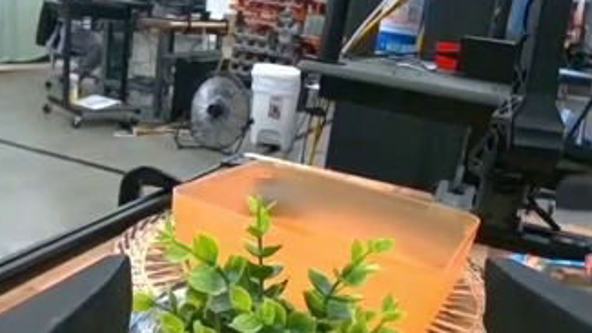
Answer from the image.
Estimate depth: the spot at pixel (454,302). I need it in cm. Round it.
approx. 55 centimeters

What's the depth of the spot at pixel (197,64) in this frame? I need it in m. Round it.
approx. 4.21 meters

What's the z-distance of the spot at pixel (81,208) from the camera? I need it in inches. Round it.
approx. 101 inches

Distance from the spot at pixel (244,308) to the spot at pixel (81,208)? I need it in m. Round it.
approx. 2.52 meters

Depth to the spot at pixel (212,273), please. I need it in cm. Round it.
approx. 24 centimeters

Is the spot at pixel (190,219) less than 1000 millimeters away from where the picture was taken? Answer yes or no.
yes

